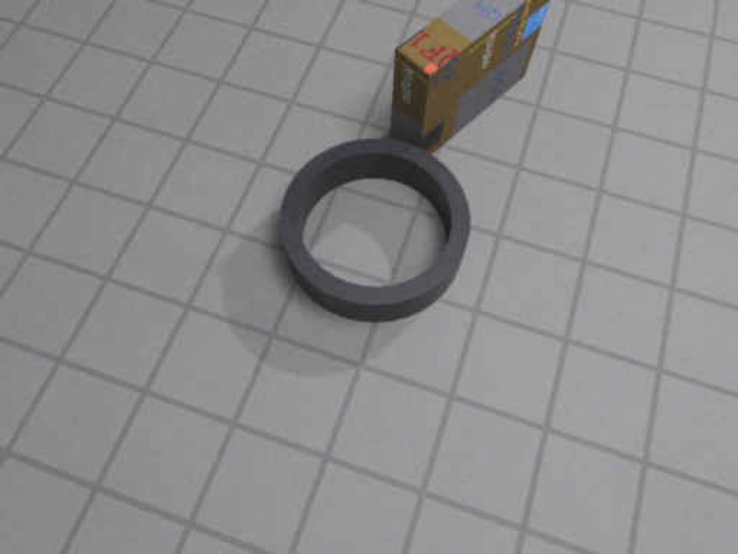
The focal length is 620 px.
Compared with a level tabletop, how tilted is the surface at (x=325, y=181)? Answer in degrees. 89 deg
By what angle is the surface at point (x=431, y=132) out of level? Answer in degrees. 90 deg
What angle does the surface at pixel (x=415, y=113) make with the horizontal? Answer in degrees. 90 deg
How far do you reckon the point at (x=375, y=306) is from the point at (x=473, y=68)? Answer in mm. 130 millimeters
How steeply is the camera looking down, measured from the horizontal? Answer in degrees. 65 deg
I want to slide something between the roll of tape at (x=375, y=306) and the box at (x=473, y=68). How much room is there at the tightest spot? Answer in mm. 4 millimeters
